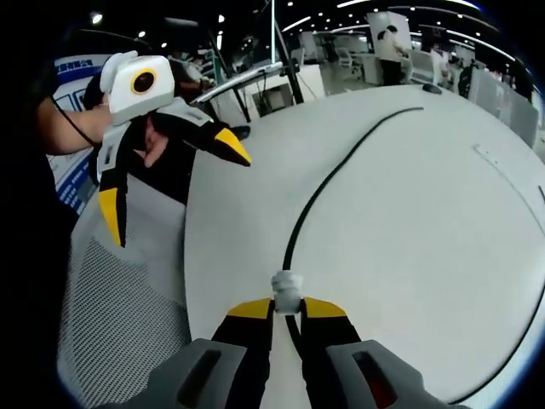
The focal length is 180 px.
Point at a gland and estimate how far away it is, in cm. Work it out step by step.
Pixel: (287, 290)
Opposite edges: (273, 292), (301, 292)
Size in pixels = 301 - 273 = 28 px
Actual size ≈ 1.9 cm
Distance from the camera = focal length · actual size / size in pixels = 180 · 1.9 / 28 = 12.2 cm
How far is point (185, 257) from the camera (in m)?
0.224
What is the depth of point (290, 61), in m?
0.466
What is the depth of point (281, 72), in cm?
50.5
